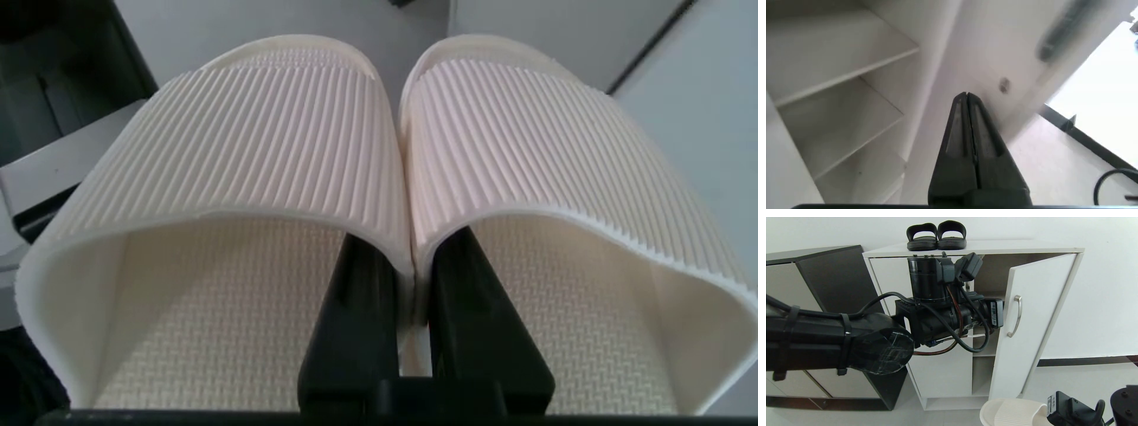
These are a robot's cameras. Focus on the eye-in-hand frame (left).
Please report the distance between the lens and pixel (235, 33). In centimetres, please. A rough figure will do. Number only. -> 91
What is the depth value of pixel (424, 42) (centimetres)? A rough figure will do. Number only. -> 84
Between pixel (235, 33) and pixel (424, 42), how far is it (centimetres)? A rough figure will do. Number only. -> 44
